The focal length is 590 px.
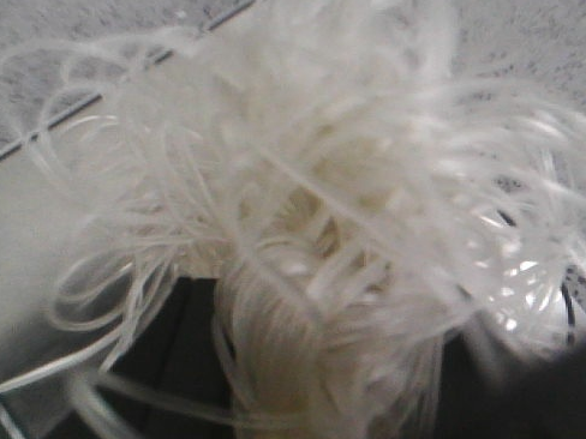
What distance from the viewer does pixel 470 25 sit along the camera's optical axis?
9.06 inches

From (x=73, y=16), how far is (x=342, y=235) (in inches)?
6.11

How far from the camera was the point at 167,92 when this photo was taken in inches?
7.14

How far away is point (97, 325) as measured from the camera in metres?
0.175

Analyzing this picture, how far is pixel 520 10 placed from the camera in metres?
0.234

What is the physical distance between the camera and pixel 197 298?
101 millimetres

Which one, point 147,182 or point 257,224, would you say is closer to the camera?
point 257,224

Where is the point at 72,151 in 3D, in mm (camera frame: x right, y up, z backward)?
(-71, 22, -195)

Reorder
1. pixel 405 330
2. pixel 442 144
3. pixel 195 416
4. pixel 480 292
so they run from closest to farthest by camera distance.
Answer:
pixel 195 416, pixel 405 330, pixel 480 292, pixel 442 144

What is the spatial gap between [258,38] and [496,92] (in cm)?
9.8

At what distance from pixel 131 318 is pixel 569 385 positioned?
0.396ft

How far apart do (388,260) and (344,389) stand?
0.028m

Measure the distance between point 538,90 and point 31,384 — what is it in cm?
20.2

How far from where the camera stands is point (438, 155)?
0.187 metres

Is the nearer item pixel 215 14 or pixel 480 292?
pixel 480 292

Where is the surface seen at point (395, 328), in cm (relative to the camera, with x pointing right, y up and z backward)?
(1.7, -1.8, -9.9)

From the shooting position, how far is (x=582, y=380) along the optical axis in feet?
0.605

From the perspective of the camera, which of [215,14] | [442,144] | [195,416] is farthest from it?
[215,14]

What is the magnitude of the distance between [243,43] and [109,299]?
0.088 metres

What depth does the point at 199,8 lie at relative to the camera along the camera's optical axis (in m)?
0.220

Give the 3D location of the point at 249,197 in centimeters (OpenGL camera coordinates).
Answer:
(-1.0, 0.5, -13.0)

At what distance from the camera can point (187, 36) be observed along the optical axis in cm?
20.9

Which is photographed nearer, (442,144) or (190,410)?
(190,410)
